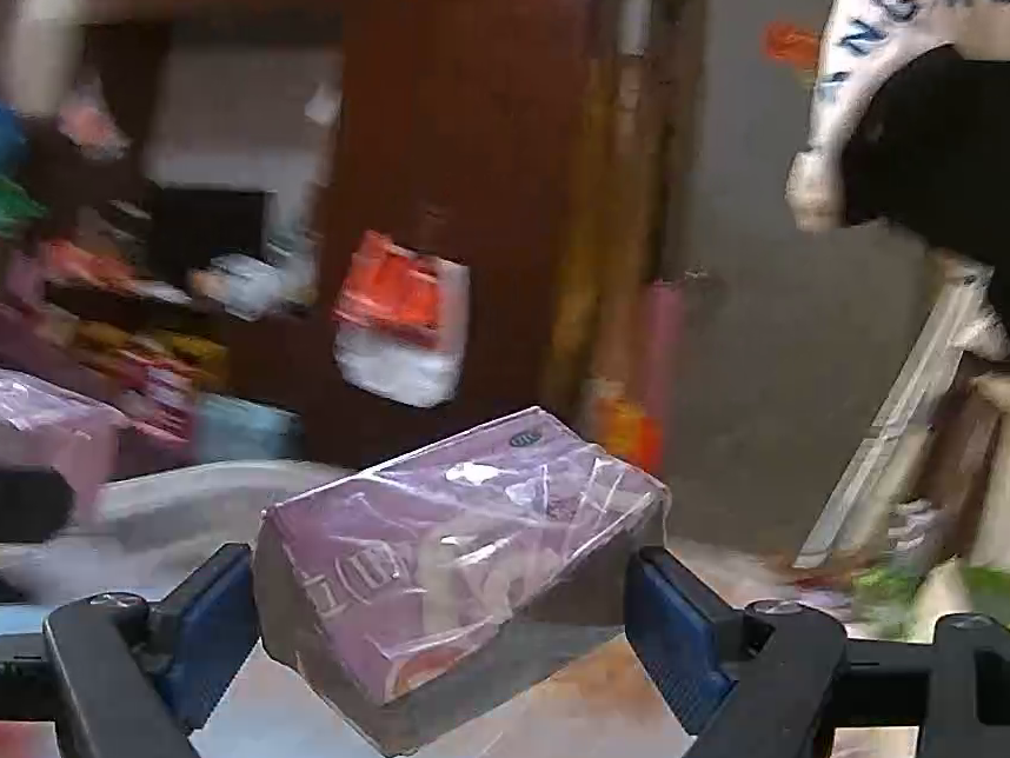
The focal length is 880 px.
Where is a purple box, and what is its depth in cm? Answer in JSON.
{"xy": [426, 586], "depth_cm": 12.2}
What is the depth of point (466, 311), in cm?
257.4
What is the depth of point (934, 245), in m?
1.159
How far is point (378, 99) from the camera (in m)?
2.641
